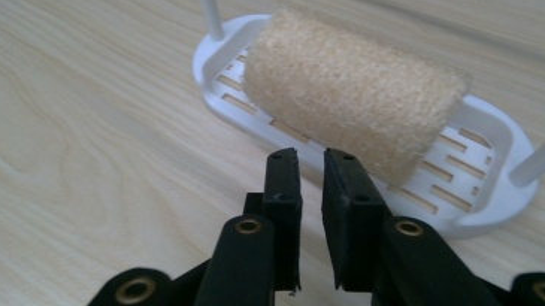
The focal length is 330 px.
**Not the length, the width: how wide is the tan loofah roll?**
4.3 cm

